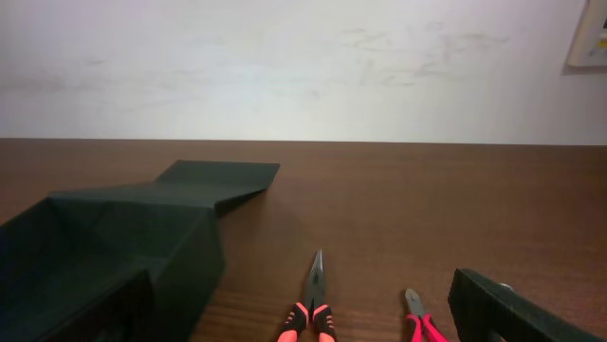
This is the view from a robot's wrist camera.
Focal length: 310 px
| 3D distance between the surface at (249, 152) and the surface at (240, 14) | 10 inches |
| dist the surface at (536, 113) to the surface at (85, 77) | 35 inches |
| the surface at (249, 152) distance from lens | 24 inches |
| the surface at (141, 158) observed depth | 24 inches |
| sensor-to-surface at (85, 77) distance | 26 inches |
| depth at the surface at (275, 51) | 23 inches |
